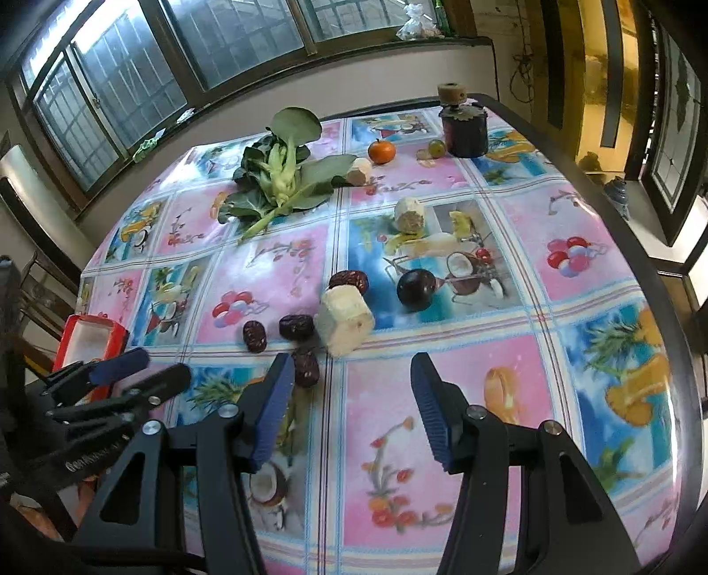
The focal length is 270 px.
1. Measure how far the spot at pixel (246, 358) and the spot at pixel (289, 462) are from each other. Measure in millimeters.
83
2. What's the camera depth reading for the spot at pixel (413, 331) in millimeters?
164
3. How far does the camera sit from the spot at pixel (246, 358) in millimeters?
186
4. what is distance of the spot at pixel (316, 182) to the camera
Measure in millimeters.
284
5. How far away does the spot at pixel (289, 462) sit from the point where this was shot in millimeters?
135
6. Distance between the spot at pixel (316, 182) and the spot at pixel (413, 331) please
Measure in millimeters.
204
